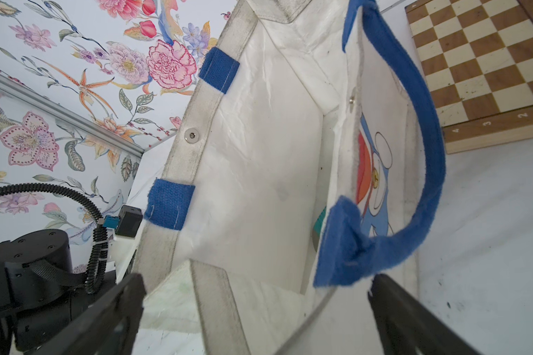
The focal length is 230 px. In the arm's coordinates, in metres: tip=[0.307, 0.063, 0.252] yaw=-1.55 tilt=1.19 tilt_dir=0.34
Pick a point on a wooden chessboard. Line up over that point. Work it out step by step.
Wooden chessboard: at (511, 70)
Where the gripper would land: (390, 318)
Offset right in the picture ~ 0.184 m
Offset up in the picture ~ 0.203 m
Picture right, in the arm's axes = (cos(yaw), sin(yaw)) = (cos(-1.55), sin(-1.55)) = (0.021, -1.000)
Picture up, in the arm's axes = (-sin(yaw), cos(yaw)) = (1.000, 0.021)
Move = offset right * picture right + offset up * picture up = 0.184 * (0.021, -1.000) + 0.203 * (1.000, 0.021) = (0.207, -0.180) m
Target = tip + move = (0.307, 0.063) + (0.207, -0.180) = (0.514, -0.117) m
Length of the move = sqrt(0.207**2 + (-0.180)**2) = 0.274 m
Lined up to begin with (within 0.02 m)? 0.274 >= 0.02, so no
